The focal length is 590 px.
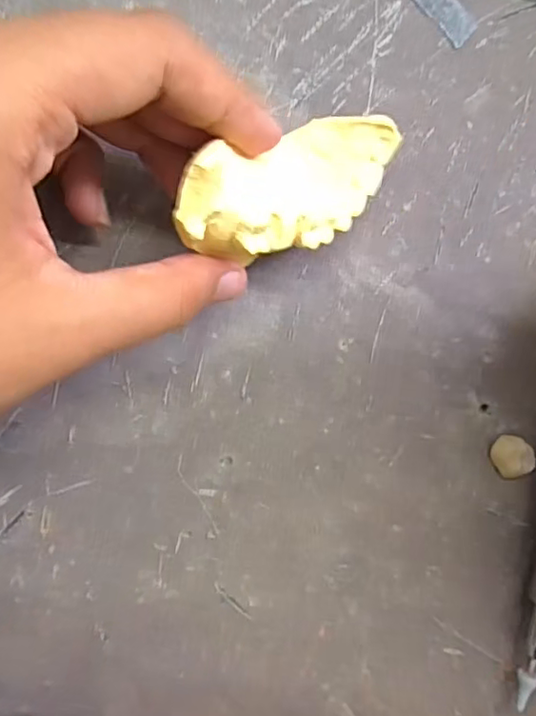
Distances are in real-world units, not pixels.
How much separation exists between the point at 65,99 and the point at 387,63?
0.391 ft

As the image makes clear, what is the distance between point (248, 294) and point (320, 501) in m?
0.068

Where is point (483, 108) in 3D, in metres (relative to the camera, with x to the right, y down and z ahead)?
(0.070, -0.081, 0.193)

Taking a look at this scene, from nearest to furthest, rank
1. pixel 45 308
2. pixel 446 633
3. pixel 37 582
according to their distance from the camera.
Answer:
pixel 45 308, pixel 37 582, pixel 446 633

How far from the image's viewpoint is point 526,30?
19.5 cm

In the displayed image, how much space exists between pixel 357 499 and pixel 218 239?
0.094 m

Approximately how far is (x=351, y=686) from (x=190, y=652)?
0.172ft

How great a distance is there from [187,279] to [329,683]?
0.134 m

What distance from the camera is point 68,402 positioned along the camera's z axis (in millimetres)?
170

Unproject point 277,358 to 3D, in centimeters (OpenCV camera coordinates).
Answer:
(0.3, 0.0, 18.1)

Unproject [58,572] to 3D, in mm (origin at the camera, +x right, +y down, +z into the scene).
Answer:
(-60, 62, 170)

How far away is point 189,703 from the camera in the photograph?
0.178 m

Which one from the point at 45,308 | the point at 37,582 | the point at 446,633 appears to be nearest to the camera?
the point at 45,308

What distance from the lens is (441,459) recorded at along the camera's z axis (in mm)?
191

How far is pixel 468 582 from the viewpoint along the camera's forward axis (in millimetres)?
194

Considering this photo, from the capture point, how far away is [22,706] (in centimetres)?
17.0

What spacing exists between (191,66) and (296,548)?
0.448ft

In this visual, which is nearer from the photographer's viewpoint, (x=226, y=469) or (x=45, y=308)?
(x=45, y=308)

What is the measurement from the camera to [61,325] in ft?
0.378

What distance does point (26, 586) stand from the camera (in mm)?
168

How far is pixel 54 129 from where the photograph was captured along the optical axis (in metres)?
0.107

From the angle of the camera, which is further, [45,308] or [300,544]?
[300,544]
